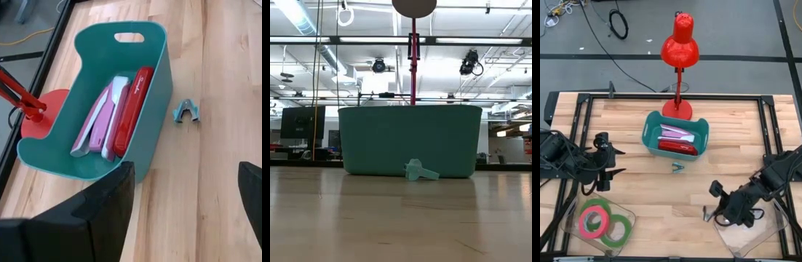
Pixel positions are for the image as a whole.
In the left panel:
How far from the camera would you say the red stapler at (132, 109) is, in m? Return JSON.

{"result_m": 0.404}

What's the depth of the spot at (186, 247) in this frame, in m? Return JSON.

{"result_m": 0.325}

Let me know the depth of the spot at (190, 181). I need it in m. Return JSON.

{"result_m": 0.364}

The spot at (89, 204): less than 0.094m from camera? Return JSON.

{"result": true}

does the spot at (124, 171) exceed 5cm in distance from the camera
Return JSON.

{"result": true}

